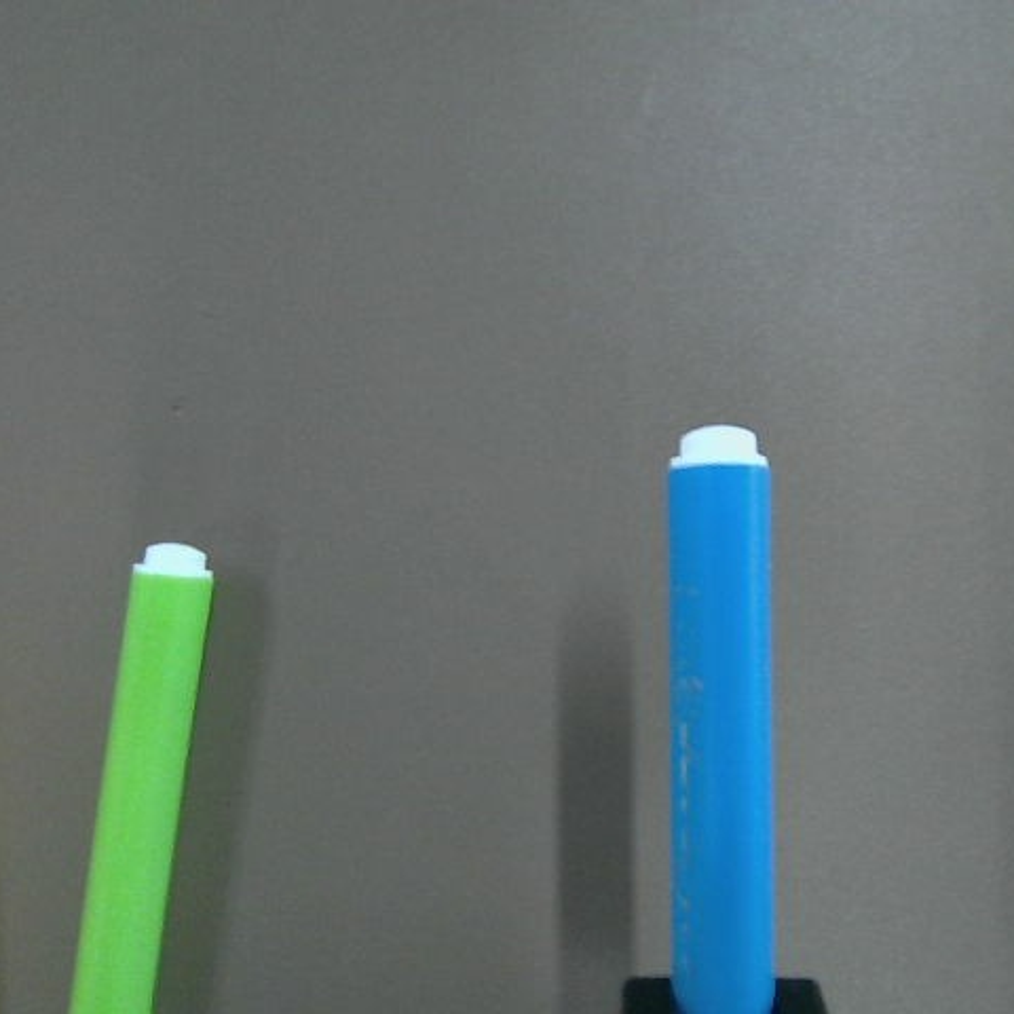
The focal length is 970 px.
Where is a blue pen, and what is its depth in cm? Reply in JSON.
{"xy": [717, 474], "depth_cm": 13.7}
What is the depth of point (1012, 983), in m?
0.20
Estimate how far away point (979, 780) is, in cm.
20.2
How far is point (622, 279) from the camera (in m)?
0.21
